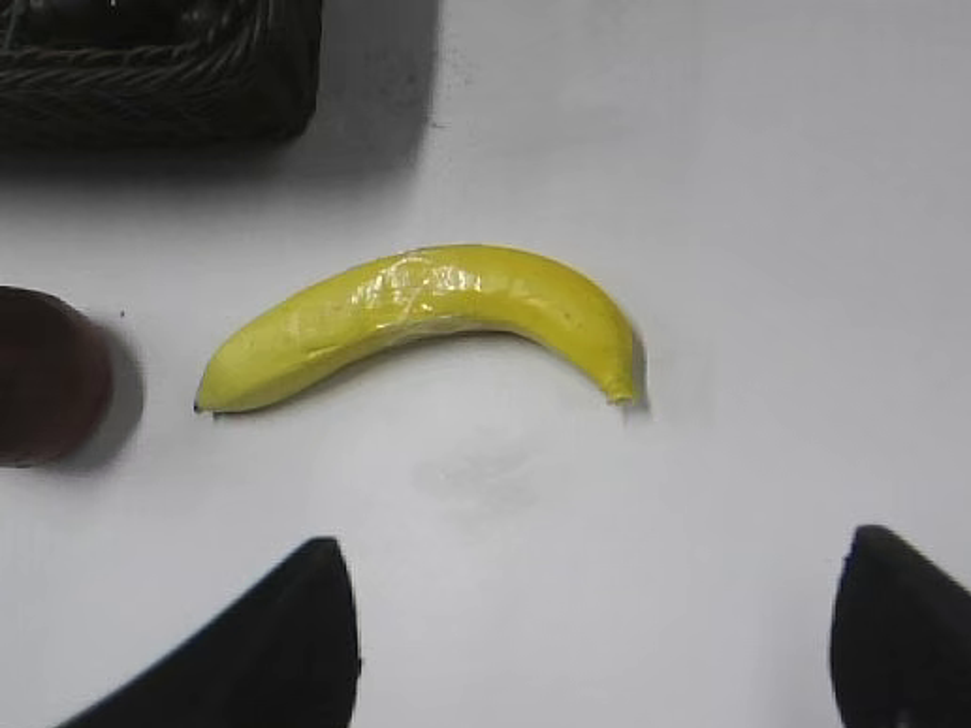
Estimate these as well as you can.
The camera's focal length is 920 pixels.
Give me the side offset to the banana, measured from the fingertips.
[1] 6 cm right
[2] 6 cm left

2

What's the approach-axis offset to the banana from the fingertips?
[1] 13 cm
[2] 52 cm
[3] 26 cm
[4] 6 cm

3

